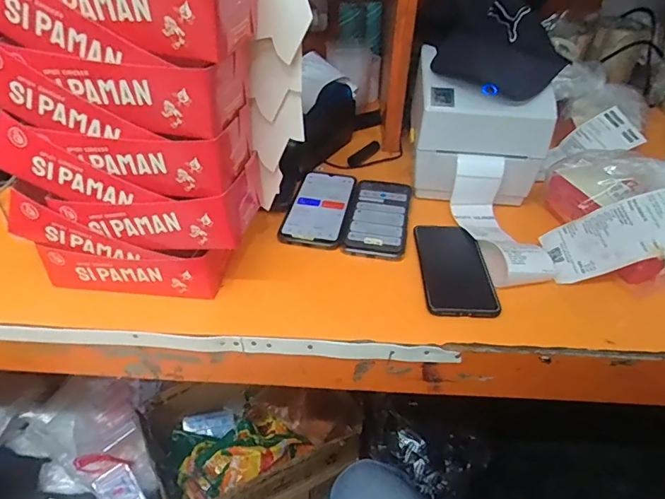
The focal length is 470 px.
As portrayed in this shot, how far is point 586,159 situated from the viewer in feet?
2.083

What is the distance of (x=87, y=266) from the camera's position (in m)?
0.487

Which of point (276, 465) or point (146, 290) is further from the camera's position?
point (276, 465)

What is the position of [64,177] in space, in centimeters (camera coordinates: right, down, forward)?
(-24.1, -6.5, 42.6)

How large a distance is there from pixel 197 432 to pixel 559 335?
76.3cm

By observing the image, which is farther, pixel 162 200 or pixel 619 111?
pixel 619 111

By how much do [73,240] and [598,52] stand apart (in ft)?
3.413

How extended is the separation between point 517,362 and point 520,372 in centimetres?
1.6

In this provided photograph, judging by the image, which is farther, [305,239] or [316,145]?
[316,145]

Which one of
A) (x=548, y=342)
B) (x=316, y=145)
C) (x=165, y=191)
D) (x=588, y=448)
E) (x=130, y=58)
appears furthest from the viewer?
(x=588, y=448)

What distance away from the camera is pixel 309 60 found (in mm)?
770

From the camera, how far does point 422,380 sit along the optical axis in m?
0.497

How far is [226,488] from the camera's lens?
0.824 meters

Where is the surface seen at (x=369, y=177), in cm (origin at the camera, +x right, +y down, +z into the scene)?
(5.8, -11.3, 72.8)

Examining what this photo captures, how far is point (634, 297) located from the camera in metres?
0.526

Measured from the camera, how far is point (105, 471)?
1023 millimetres

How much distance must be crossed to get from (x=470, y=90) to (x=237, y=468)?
0.719 m

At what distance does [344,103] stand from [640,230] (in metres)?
0.463

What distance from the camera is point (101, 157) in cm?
40.9

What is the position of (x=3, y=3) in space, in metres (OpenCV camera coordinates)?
(-0.245, -0.184, 0.354)

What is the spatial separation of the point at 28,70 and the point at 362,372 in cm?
40.4

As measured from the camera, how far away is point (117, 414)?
1.050m

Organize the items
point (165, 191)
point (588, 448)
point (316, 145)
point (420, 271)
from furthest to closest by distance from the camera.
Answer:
point (588, 448) > point (316, 145) > point (420, 271) > point (165, 191)
